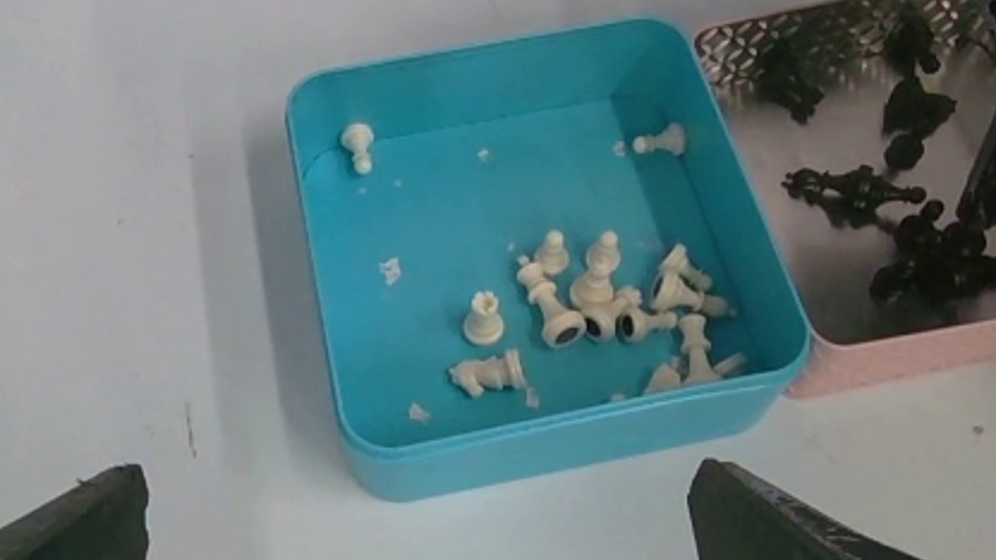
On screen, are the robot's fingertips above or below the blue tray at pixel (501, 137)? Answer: below
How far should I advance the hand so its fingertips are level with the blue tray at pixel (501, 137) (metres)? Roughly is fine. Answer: approx. 0.30 metres
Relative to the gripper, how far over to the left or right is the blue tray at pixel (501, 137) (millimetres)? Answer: 37 millimetres to the right
